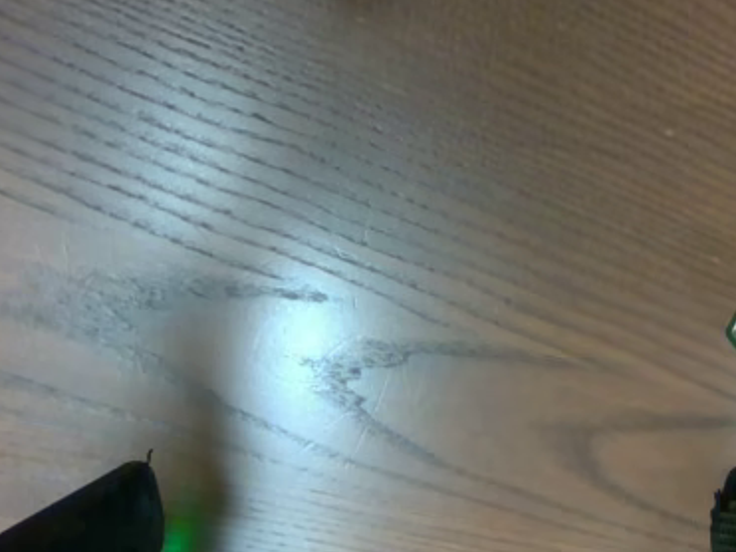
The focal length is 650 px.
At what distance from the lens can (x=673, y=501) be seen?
30.5 cm

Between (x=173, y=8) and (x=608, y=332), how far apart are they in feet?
0.623

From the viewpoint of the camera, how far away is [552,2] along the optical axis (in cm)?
18.6

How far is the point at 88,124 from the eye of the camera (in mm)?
202

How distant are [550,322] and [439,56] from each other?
0.365ft

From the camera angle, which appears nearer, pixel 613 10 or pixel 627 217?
pixel 613 10

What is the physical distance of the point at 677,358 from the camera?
258mm

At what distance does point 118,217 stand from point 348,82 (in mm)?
87

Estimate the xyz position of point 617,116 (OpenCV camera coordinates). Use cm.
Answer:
(8.3, -5.3, 20.5)

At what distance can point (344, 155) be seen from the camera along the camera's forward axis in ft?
0.686

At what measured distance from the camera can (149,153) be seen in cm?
20.7

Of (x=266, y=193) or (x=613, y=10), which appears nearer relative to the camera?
(x=613, y=10)

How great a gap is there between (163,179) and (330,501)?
16.0 centimetres

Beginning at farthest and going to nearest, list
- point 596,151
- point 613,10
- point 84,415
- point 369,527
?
point 369,527 > point 84,415 > point 596,151 > point 613,10

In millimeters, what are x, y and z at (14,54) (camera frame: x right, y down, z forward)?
(-99, -62, 192)

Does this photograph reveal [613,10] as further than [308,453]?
No

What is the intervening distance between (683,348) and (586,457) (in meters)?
0.068

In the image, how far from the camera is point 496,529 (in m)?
0.308

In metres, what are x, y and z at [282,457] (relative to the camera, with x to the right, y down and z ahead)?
(-0.035, 0.076, 0.276)

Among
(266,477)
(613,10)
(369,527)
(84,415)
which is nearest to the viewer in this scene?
(613,10)

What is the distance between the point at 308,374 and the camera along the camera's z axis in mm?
254

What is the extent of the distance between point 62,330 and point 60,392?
0.095ft

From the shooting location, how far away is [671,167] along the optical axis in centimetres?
21.4
